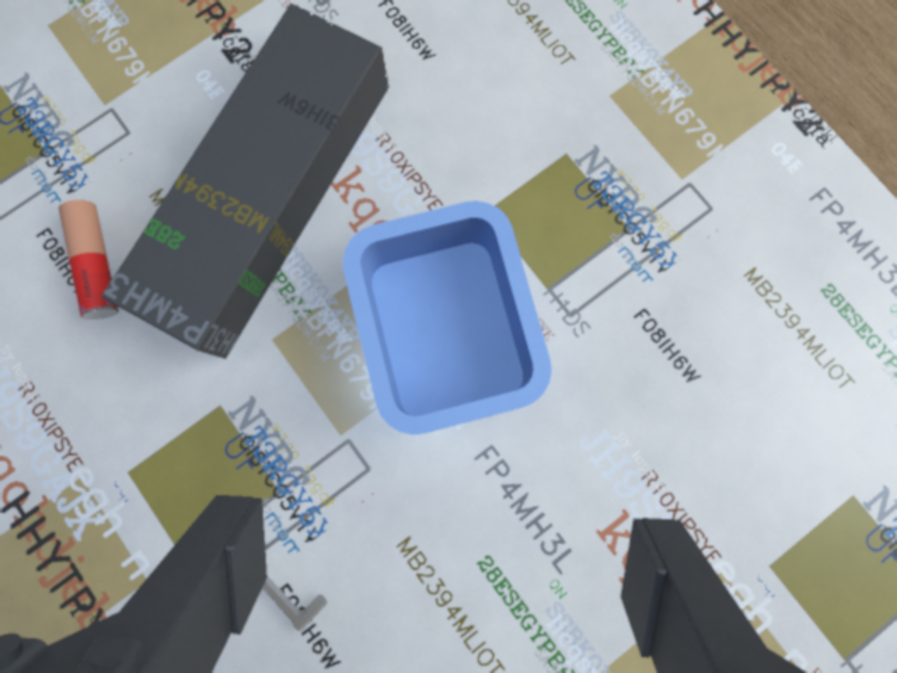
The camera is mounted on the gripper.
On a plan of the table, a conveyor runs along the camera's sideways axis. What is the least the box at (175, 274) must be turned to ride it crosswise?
around 30°
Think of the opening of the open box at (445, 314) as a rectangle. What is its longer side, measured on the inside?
around 67 millimetres
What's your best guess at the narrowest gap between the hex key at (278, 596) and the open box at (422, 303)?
around 73 millimetres
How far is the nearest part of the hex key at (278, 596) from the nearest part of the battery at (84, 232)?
around 116 millimetres
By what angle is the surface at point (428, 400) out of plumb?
around 90°
